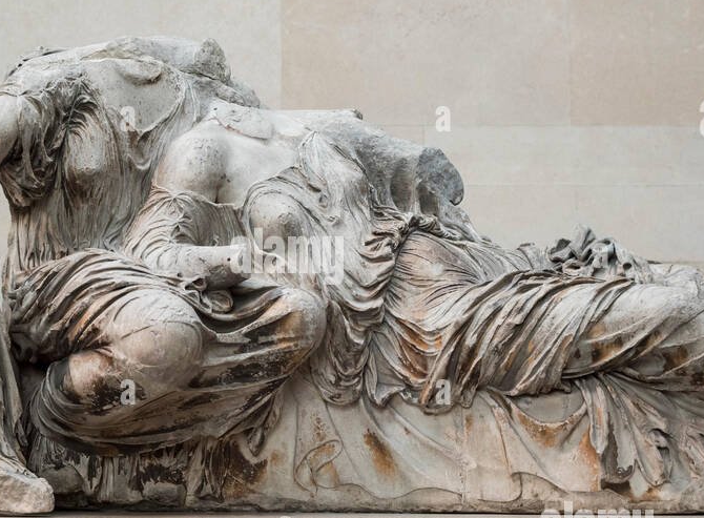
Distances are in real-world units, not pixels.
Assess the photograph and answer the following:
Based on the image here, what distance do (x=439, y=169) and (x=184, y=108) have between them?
0.97 m

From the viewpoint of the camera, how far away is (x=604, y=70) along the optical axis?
30.6 ft

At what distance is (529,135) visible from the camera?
30.4 feet

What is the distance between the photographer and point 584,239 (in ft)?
22.2

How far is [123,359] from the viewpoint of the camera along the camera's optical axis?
19.3ft

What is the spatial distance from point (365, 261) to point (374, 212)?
1.10ft

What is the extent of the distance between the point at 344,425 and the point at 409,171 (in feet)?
3.63

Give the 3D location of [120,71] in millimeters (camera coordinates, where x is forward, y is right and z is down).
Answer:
(6799, -833, -672)

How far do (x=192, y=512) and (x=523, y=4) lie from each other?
4.01m

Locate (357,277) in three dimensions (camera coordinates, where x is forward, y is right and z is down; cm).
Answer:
(647, 2, 6)

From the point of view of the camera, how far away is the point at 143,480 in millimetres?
6265

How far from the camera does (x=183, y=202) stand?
6.47m

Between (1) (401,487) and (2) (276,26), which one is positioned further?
(2) (276,26)

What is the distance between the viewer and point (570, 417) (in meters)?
6.26

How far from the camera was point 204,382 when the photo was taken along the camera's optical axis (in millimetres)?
6061

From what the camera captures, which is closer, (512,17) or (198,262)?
(198,262)

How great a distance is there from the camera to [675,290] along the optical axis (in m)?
6.27

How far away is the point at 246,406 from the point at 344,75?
338 centimetres

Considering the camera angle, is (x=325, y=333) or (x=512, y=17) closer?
(x=325, y=333)

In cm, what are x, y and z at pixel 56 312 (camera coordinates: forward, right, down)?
(615, -96, 17)

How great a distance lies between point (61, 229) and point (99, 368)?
0.85 metres
